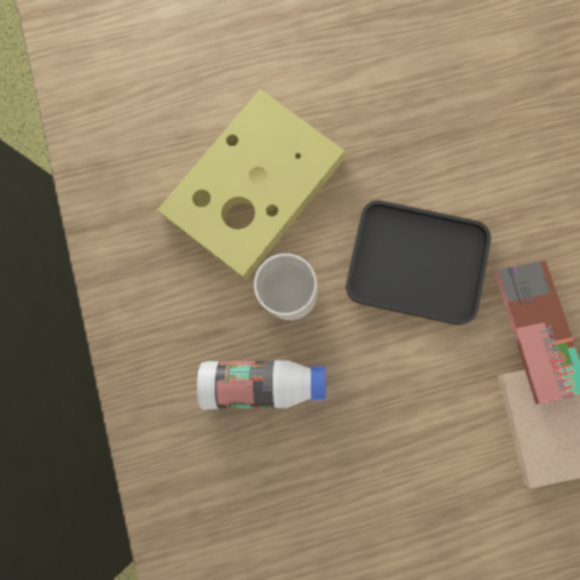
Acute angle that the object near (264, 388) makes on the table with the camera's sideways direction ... 0°
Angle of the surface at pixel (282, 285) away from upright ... 90°
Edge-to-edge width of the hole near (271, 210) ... 0.013 meters
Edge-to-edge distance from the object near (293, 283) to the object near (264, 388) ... 0.039 meters
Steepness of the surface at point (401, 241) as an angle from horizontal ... 0°
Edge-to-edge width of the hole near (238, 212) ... 0.033 meters
